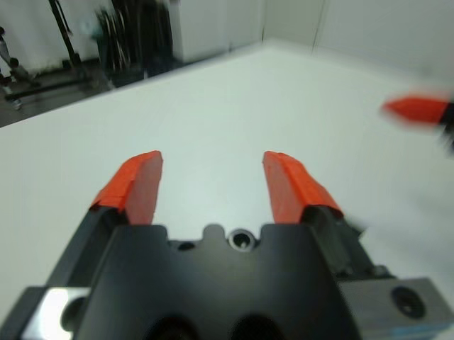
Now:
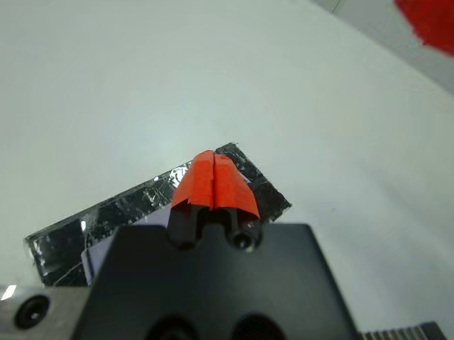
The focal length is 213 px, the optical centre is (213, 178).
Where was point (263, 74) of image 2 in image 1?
[295, 139]
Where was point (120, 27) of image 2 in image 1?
[199, 141]
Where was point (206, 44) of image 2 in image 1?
[250, 131]
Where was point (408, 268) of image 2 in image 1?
[447, 248]
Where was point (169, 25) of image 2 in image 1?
[222, 126]
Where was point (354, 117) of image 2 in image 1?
[373, 148]
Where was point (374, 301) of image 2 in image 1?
[429, 274]
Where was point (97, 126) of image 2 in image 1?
[226, 210]
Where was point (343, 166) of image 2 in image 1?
[379, 190]
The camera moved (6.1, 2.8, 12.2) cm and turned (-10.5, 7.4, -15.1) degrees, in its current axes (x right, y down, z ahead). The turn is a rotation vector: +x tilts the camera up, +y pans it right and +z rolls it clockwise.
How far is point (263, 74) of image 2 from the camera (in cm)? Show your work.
In image 1: (295, 139)
Lens distortion: small
Without the rotation = (295, 139) rotated by (10.5, -7.4, 15.1) degrees = (280, 120)
Parallax in y = 120 - 74 = 46 px
Pixels from centre = 120 - 178 = -58 px
Depth = (focal length * move down - pixels from centre * move ahead) / parallax = (213 * 2.8 - (-58) * 12.2) / 46 = (596.4 - (-707.6)) / 46 = 1304 / 46 = 28.3 cm
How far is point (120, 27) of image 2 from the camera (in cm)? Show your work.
In image 1: (199, 141)
Lens distortion: small
Without the rotation = (199, 141) rotated by (10.5, -7.4, 15.1) degrees = (186, 92)
Parallax in x = 186 - 120 = 66 px
Pixels from centre = 186 - 213 = -27 px
Depth = (focal length * move right - pixels from centre * move ahead) / parallax = (213 * 6.1 - (-27) * 12.2) / 66 = (1299.3 - (-329.4)) / 66 = 1628.7 / 66 = 24.7 cm
